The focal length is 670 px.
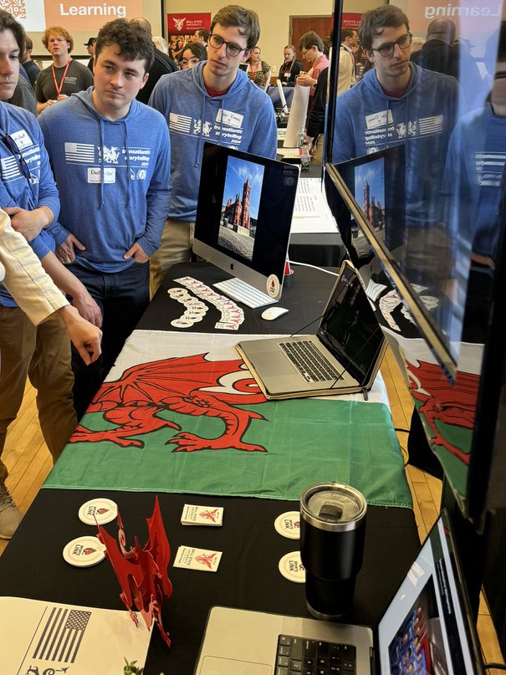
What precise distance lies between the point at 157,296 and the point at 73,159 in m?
0.55

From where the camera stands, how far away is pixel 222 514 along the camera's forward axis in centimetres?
117

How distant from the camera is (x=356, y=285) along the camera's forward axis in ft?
5.20

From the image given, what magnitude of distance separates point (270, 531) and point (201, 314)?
37.1 inches

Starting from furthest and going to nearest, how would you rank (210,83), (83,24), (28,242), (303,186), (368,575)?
1. (83,24)
2. (303,186)
3. (210,83)
4. (28,242)
5. (368,575)

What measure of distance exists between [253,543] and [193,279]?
1.32 metres

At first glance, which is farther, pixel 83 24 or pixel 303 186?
pixel 83 24

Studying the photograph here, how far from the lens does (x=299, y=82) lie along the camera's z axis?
495cm

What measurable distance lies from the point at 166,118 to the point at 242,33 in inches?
17.7

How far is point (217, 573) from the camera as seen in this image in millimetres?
1051

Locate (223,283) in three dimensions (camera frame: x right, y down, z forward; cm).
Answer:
(-10, -19, 225)

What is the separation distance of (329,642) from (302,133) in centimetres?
378

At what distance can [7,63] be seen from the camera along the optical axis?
1.78 m

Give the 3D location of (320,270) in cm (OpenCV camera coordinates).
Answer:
(24, -24, 240)

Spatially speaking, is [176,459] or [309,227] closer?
[176,459]

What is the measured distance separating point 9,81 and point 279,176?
2.66ft

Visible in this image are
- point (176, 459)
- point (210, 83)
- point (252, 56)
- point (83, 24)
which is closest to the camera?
point (176, 459)

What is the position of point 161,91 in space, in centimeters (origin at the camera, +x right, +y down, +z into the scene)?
(-37, -101, 266)

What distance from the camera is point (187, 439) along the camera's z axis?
1.37 meters

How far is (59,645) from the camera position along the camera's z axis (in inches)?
36.0

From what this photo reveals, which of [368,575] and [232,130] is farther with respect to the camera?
[232,130]

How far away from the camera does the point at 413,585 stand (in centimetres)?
86

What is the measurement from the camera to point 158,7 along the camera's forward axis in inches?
347
